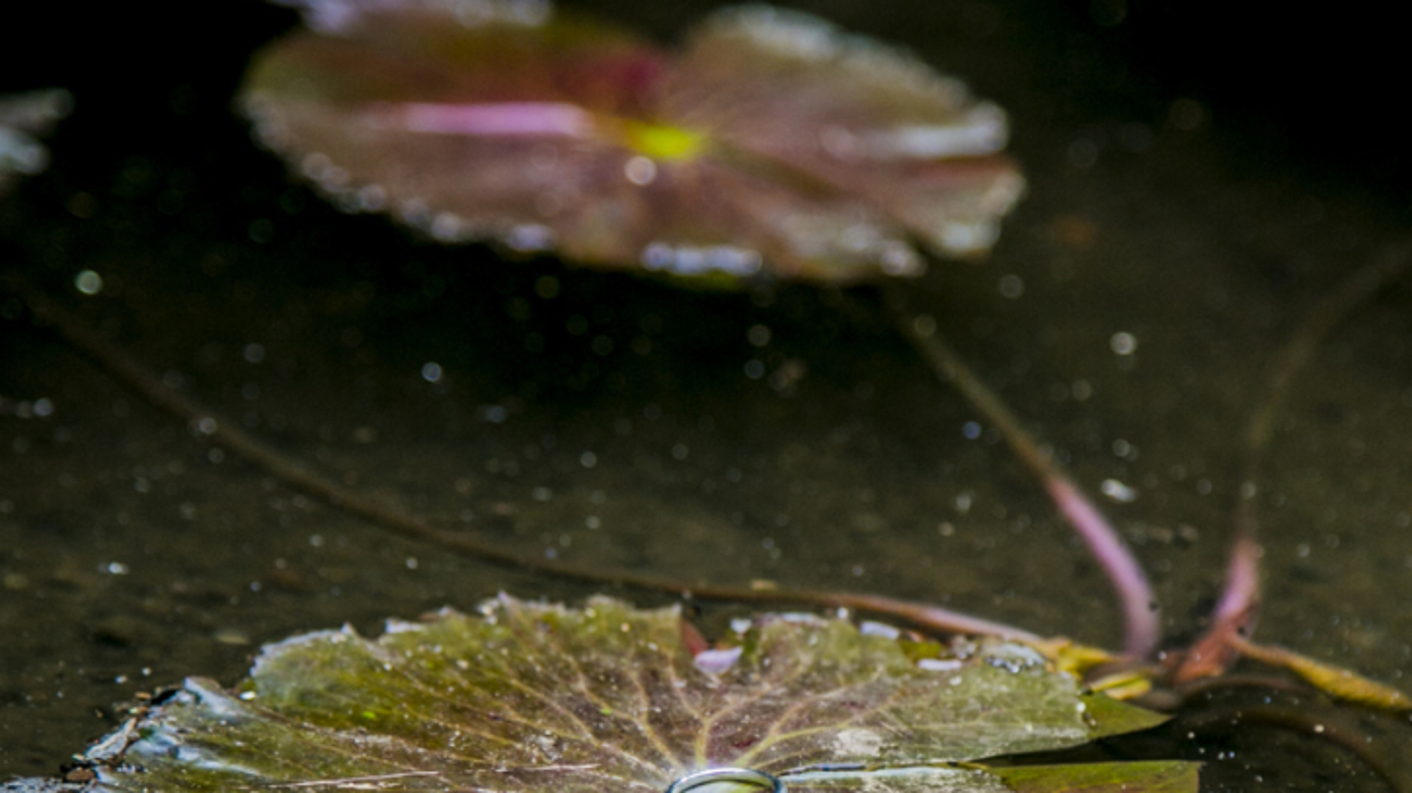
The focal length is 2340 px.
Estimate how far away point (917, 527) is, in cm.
48.3
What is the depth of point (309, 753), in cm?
36.7
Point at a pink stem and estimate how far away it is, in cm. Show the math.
Pixel: (1110, 566)
Edges: (1058, 472), (1155, 649)
Size in the image = √((1155 − 1058)² + (649 − 472)²) = 202 px
Physical size ≈ 4.1 cm
Depth = focal length × physical size / size in the image = 2340 × 4.1 / 202 = 47.5 cm
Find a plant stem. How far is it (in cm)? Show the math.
Pixel: (457, 536)
Edges: (10, 281), (1040, 641)
Size in the image = √((1040 − 10)² + (641 − 281)²) = 1091 px
Physical size ≈ 22.9 cm
Depth = focal length × physical size / size in the image = 2340 × 22.9 / 1091 = 49.1 cm
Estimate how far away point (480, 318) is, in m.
0.569
